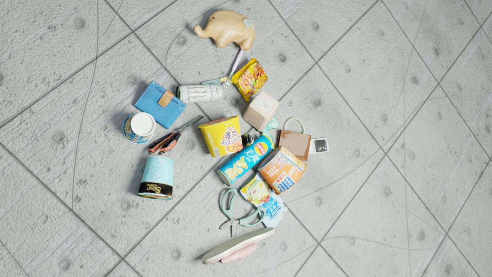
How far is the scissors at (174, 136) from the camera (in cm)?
112.1
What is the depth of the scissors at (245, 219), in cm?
119.0
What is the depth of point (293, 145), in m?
1.282
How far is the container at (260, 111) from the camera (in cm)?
121.6
